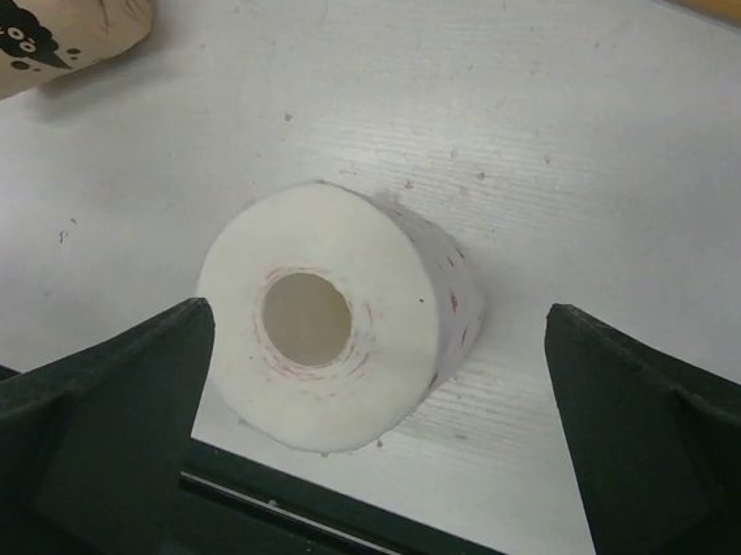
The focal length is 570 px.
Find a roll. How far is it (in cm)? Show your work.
Pixel: (341, 287)
Edge pixels: (236, 218), (420, 401)
Size in pixels = √((420 - 236)² + (401 - 218)²) = 260 px
True size ≈ 10.9 cm
Depth = focal length · true size / size in pixels = 570 · 10.9 / 260 = 23.9 cm
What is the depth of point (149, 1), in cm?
39.1
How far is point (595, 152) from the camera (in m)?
0.31
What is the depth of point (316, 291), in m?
0.24
